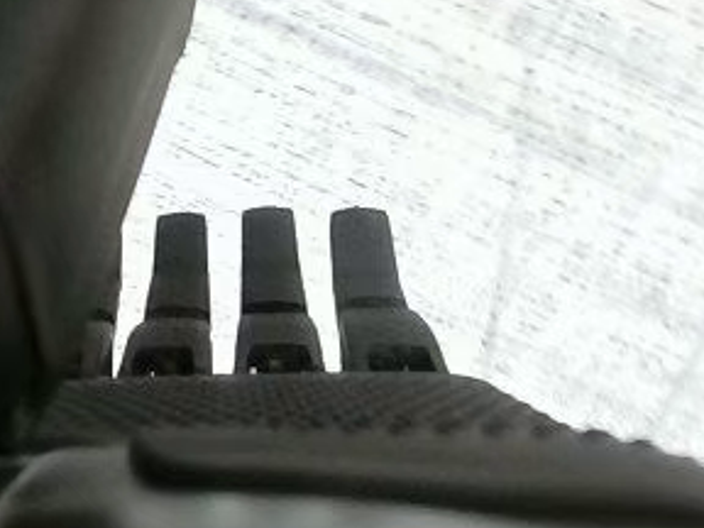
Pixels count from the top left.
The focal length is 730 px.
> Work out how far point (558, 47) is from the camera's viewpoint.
Roughly 64.0 cm from the viewpoint.
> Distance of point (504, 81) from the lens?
63.8 cm.
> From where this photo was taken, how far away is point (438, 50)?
It's 62.9 cm away.
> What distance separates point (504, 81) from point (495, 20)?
Just about 5.0 cm.
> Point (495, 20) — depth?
The depth is 63.2 cm.
